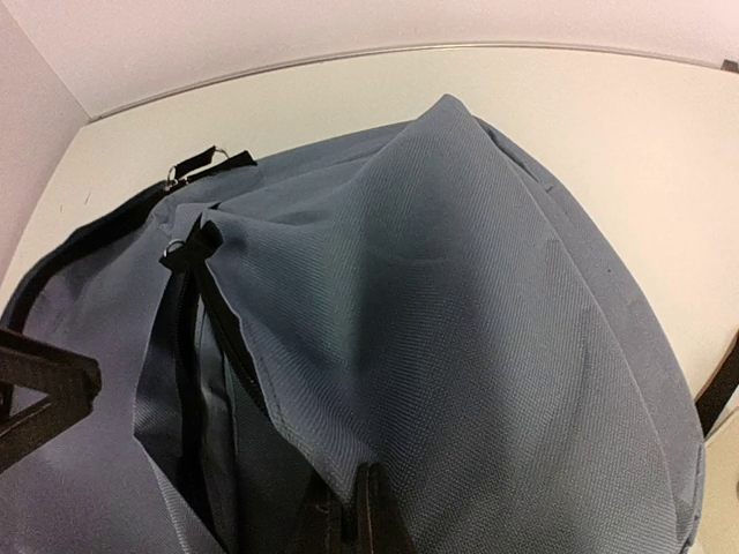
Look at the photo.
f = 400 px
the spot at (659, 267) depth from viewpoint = 27cm
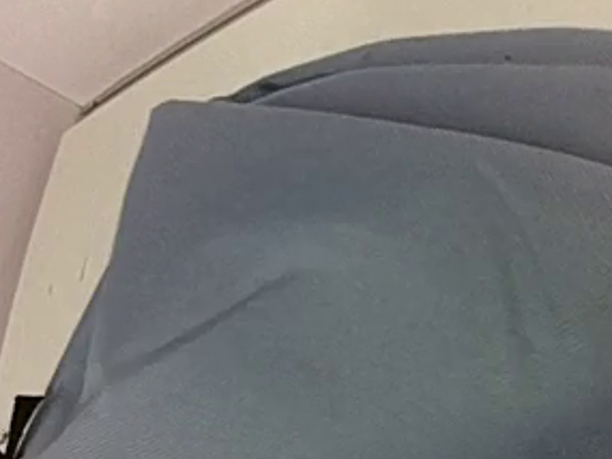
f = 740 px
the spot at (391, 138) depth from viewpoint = 19cm
